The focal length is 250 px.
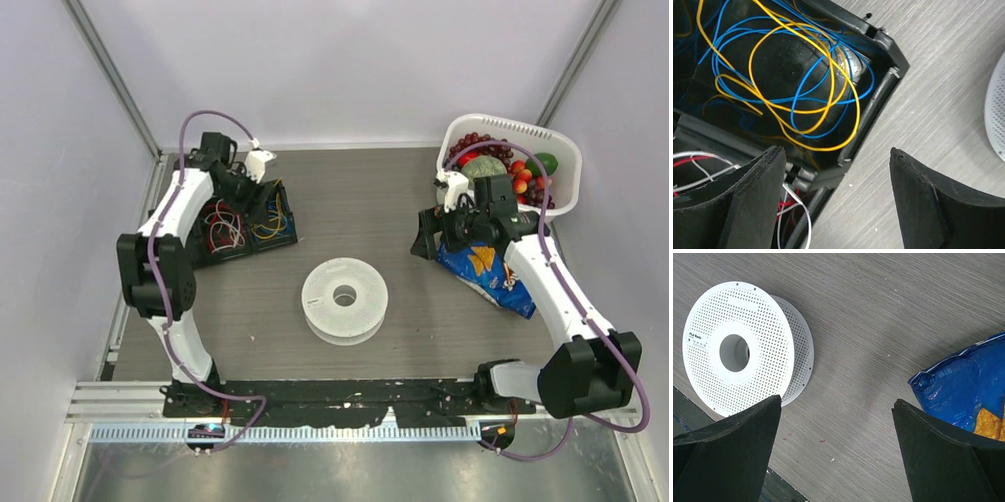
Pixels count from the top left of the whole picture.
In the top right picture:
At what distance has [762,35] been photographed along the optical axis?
22.6 centimetres

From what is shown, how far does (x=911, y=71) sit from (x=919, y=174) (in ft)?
0.597

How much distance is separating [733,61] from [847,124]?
0.120 meters

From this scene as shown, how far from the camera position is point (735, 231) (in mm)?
79

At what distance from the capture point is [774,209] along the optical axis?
12.4 centimetres

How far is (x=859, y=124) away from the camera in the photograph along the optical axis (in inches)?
8.60

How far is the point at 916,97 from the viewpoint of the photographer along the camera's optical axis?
266 millimetres

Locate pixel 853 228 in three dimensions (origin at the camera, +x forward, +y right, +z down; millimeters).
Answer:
(303, 17, 126)

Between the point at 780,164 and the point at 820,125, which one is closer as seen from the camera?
the point at 780,164

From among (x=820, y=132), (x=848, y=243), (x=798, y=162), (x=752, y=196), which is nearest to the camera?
(x=752, y=196)

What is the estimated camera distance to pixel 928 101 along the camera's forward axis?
0.269 meters

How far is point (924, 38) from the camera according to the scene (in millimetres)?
249

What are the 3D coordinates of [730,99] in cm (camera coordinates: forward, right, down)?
(23.5, -10.2, -2.4)

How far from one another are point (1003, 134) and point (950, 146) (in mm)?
67

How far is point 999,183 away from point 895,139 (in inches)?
6.26

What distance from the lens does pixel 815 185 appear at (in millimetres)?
199

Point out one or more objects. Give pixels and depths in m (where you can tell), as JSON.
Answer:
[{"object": "blue wire coil", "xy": [805, 76]}, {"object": "white-and-red wire coils", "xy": [677, 165]}, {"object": "black divided bin", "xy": [892, 54], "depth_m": 0.181}, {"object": "bare table", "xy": [943, 26], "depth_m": 0.248}, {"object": "cables", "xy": [811, 112]}]

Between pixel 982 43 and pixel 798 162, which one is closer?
pixel 798 162
